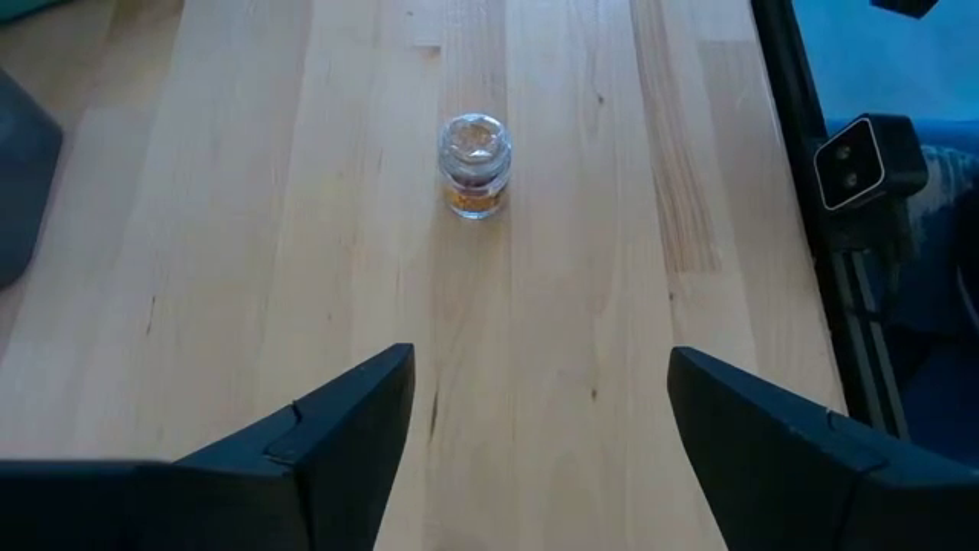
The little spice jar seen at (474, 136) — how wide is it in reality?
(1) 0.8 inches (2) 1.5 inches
2
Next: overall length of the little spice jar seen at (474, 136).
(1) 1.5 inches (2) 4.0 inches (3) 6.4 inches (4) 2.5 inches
4
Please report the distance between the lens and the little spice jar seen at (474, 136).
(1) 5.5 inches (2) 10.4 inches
2
